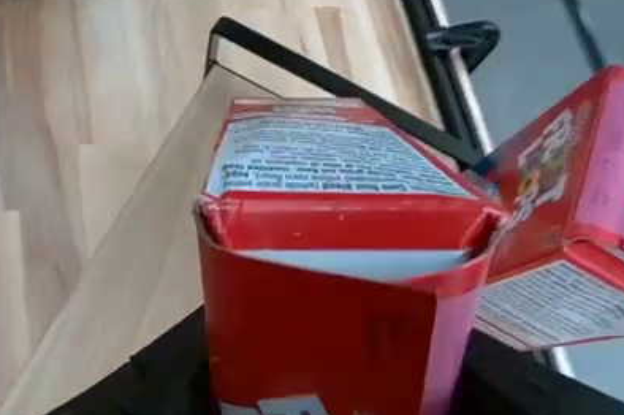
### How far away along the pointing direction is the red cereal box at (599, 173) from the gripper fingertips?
The red cereal box at (599, 173): 0.046m.

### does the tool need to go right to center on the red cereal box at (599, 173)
Yep.

